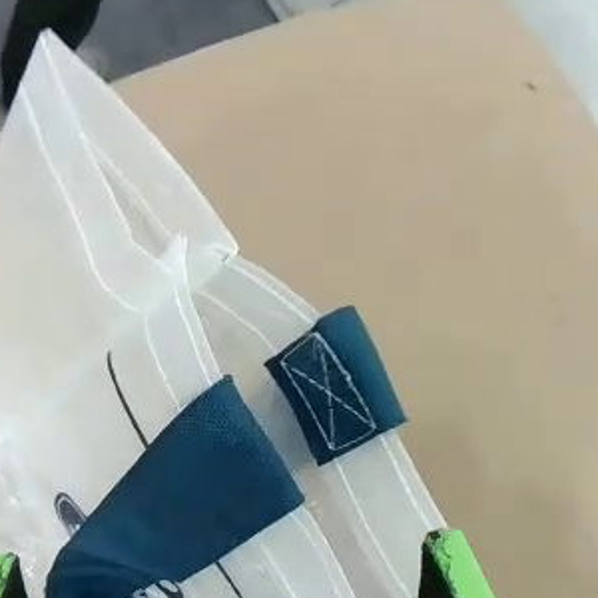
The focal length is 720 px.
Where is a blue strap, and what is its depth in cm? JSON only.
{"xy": [331, 375], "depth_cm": 20.7}
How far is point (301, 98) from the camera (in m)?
0.54
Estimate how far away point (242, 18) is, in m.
1.73
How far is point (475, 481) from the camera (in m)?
0.53
